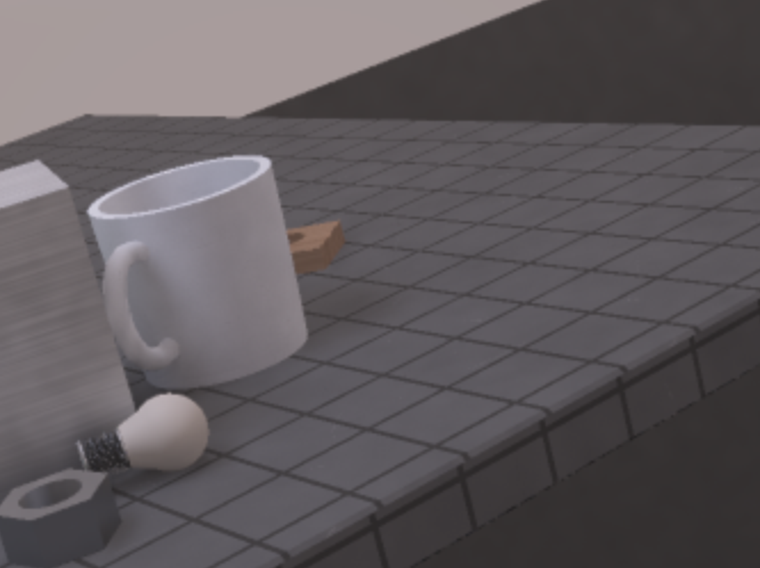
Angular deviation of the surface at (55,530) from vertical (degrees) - 0 deg
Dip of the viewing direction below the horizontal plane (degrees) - 16 deg
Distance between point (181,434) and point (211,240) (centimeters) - 11.5cm
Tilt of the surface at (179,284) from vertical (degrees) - 3 deg
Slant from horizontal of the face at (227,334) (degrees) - 87 deg
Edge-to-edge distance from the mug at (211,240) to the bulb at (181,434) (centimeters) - 5.6cm
